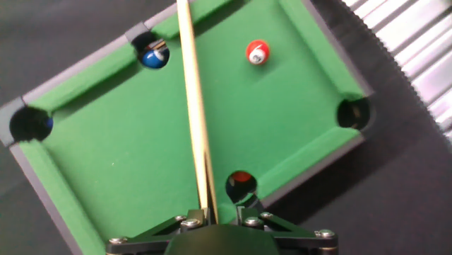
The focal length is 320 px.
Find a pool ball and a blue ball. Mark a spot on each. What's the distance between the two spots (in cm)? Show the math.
Pool ball: pixel (258, 49), depth ≈ 32.2 cm
Blue ball: pixel (154, 60), depth ≈ 33.9 cm
Gap across the image ≈ 10.9 cm
Depth gap = 33.9 - 32.2 = 1.7 cm
Distance = √(gap across the image² + depth gap²) = √(10.9² + 1.7²) = 11.0 cm
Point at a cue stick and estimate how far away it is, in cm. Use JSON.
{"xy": [196, 117], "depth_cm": 31.5}
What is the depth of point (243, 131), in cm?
34.1
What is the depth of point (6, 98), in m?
0.381
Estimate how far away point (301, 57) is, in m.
0.343
